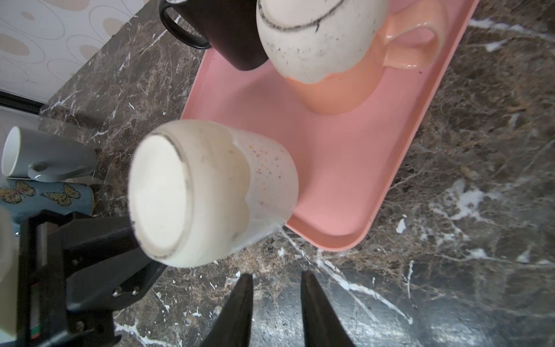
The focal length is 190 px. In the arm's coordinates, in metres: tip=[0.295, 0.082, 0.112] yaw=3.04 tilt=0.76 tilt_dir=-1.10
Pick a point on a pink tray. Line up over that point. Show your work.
Pink tray: at (347, 149)
Where the gripper would land: (320, 247)
Gap right in the picture ~ 0.026 m
Gap up in the picture ~ 0.082 m
Picture right, in the arm's axes = (cos(yaw), sin(yaw)) = (cos(3.04), sin(3.04)) = (-0.995, 0.101)
Picture up, in the arm's axes = (-sin(yaw), cos(yaw)) = (-0.101, -0.995)
Move = gap right * picture right + gap up * picture up = 0.026 * (-0.995, 0.101) + 0.082 * (-0.101, -0.995) = (-0.034, -0.079) m
Target = tip + move = (0.295, 0.082) + (-0.034, -0.079) = (0.261, 0.003) m
Length of the move = sqrt((-0.034)**2 + (-0.079)**2) = 0.086 m
Lined up before the move (within 0.02 m)? 0.086 >= 0.02, so no
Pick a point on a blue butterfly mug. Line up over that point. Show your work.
Blue butterfly mug: at (60, 200)
Where the gripper would land: (320, 247)
Gap right in the picture ~ -0.443 m
Gap up in the picture ~ 0.043 m
Picture right, in the arm's axes = (cos(yaw), sin(yaw)) = (cos(3.04), sin(3.04)) = (-0.995, 0.101)
Picture up, in the arm's axes = (-sin(yaw), cos(yaw)) = (-0.101, -0.995)
Move = gap right * picture right + gap up * picture up = -0.443 * (-0.995, 0.101) + 0.043 * (-0.101, -0.995) = (0.436, -0.088) m
Target = tip + move = (0.295, 0.082) + (0.436, -0.088) = (0.731, -0.006) m
Length of the move = sqrt(0.436**2 + (-0.088)**2) = 0.445 m
Lined up before the move (within 0.02 m)? 0.445 >= 0.02, so no
